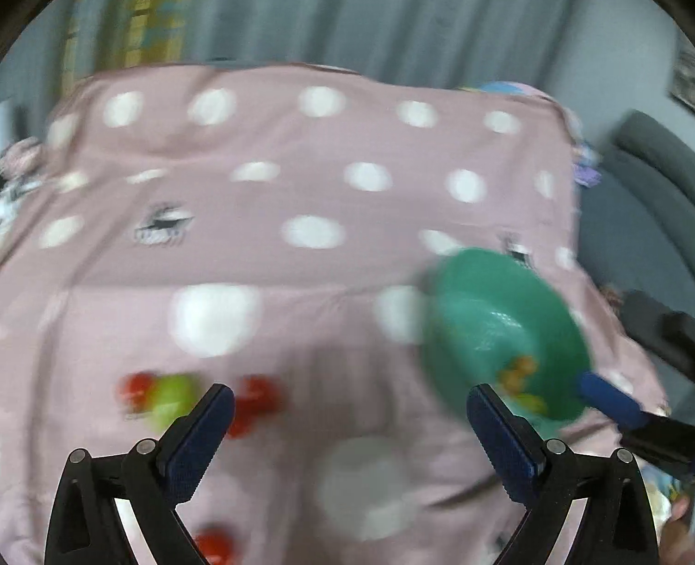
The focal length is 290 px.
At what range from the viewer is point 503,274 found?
0.987 ft

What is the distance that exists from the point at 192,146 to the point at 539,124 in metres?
0.716

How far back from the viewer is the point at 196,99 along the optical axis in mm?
378

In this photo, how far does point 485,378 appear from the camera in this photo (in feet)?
0.531

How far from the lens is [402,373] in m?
0.238

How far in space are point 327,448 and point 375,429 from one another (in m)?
0.036

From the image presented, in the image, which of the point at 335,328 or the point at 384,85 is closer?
the point at 335,328

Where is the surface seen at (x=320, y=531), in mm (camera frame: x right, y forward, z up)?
(-18, 128, -155)

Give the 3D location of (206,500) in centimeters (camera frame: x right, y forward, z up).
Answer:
(-9.4, 12.8, -13.9)

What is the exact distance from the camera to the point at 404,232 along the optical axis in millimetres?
417

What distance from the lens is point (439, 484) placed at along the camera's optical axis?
0.167 metres

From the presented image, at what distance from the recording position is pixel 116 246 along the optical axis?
25.2 centimetres

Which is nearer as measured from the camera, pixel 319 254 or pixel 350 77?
pixel 319 254

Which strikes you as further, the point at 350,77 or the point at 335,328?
the point at 350,77

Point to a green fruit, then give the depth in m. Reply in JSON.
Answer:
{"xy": [170, 399], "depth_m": 0.148}

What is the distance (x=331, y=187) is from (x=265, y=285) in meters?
0.267

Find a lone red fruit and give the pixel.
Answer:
[214,545]

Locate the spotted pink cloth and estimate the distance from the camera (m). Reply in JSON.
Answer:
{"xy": [272, 182], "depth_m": 0.426}

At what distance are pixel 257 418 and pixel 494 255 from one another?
0.287 meters

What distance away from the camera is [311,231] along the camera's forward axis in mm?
361
